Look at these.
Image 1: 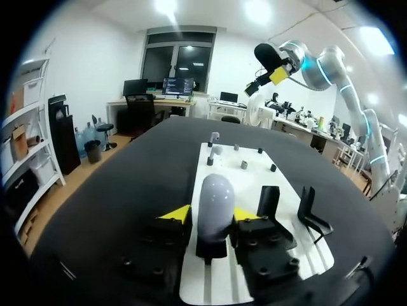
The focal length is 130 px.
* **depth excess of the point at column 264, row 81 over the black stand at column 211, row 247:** 23.0 centimetres
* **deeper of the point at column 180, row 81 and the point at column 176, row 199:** The point at column 180, row 81
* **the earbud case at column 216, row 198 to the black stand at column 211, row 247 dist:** 3.7 centimetres
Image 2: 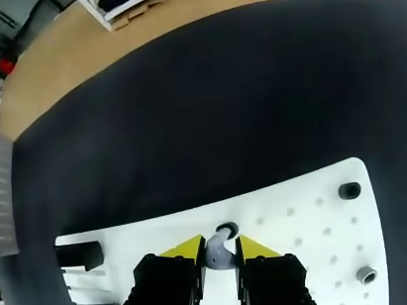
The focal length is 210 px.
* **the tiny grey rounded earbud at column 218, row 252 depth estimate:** 9.8 centimetres
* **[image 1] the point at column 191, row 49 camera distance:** 225.1 centimetres
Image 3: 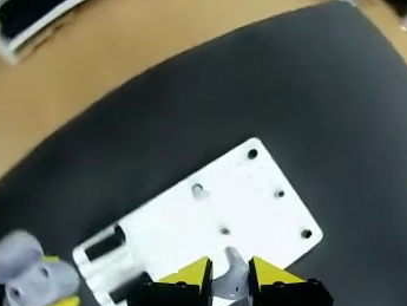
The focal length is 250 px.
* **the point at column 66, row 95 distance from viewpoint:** 126.7 centimetres
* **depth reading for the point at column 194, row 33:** 132.2 centimetres
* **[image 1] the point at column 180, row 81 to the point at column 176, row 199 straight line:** 249.5 centimetres
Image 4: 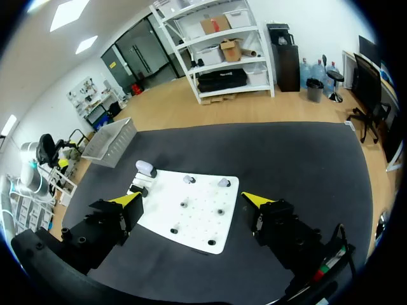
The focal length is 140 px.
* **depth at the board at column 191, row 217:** 24.5 centimetres
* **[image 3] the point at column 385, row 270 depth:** 25.5 centimetres
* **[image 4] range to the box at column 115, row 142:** 48.3 centimetres
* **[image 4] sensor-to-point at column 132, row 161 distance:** 45.9 centimetres
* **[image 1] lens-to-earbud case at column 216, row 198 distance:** 7.8 centimetres
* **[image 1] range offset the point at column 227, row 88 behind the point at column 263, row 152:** 218.2 centimetres
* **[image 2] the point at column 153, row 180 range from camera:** 16.3 centimetres
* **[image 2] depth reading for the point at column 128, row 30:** 141.4 centimetres
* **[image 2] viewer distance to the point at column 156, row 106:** 17.8 centimetres
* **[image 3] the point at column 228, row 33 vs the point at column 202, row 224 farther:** The point at column 228, row 33
